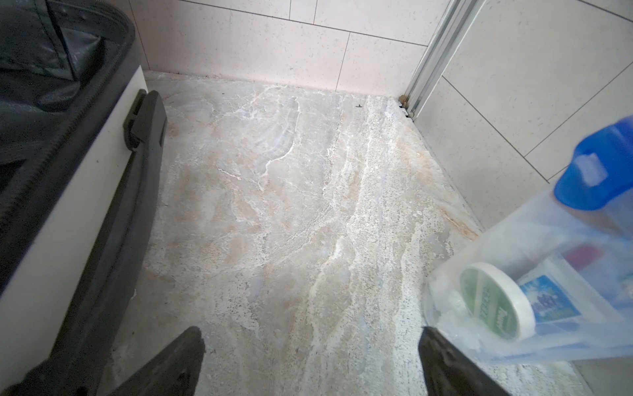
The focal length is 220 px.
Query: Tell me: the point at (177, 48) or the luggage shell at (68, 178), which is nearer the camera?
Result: the luggage shell at (68, 178)
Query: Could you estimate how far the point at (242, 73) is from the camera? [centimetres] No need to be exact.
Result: 38 centimetres
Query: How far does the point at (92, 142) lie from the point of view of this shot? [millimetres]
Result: 111 millimetres
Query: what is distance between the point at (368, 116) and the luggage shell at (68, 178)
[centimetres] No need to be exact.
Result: 35 centimetres
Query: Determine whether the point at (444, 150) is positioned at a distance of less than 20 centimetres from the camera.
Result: no
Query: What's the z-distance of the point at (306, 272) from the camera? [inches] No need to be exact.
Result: 8 inches
